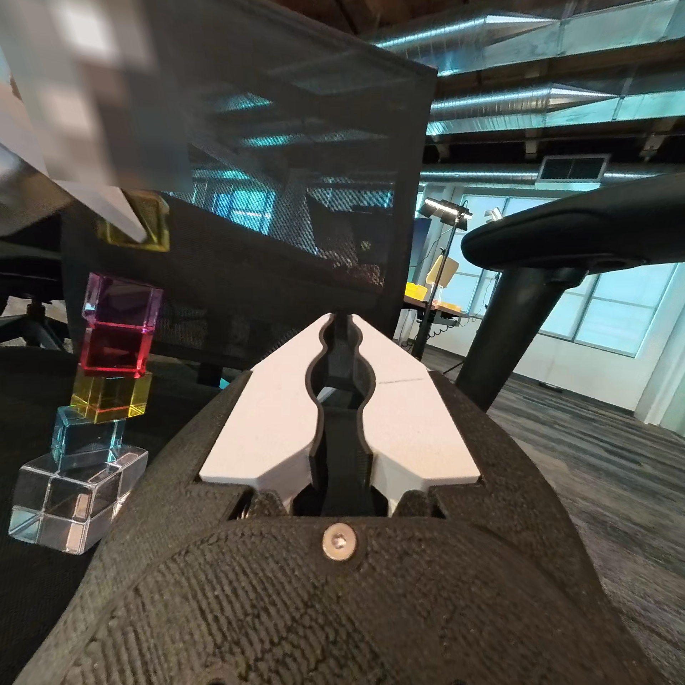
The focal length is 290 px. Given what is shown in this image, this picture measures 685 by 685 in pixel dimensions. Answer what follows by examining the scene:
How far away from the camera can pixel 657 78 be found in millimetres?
2276

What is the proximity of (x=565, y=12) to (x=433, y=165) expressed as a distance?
2628 mm

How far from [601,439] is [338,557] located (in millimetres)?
3161

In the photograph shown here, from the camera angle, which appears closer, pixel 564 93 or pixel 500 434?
pixel 500 434

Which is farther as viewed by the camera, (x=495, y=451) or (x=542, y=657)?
(x=495, y=451)

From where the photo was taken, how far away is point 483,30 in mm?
2260

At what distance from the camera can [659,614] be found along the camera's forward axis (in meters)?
0.771

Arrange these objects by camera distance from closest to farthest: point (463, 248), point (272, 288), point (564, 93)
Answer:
point (463, 248)
point (272, 288)
point (564, 93)

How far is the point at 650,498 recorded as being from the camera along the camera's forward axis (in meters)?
1.475

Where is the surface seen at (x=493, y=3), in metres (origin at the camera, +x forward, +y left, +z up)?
(2.218, -1.166, 2.615)

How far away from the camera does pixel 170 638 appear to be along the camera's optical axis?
40 mm

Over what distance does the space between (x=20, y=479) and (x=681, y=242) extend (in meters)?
0.353

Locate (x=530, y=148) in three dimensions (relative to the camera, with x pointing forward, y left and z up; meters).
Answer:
(3.841, -2.510, 2.591)

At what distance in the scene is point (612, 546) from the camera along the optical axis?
3.298ft

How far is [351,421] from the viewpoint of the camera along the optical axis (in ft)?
1.242

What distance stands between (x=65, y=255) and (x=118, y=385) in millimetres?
305

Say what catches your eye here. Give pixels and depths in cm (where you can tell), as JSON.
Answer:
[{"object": "large clear cube", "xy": [74, 500]}, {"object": "red cube", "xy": [115, 348], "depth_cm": 15.3}, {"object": "armrest", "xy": [574, 237], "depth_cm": 18.6}, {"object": "purple cube", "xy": [122, 302], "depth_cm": 15.1}, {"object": "pale blue cube", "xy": [87, 437], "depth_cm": 15.5}]

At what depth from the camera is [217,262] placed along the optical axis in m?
0.402
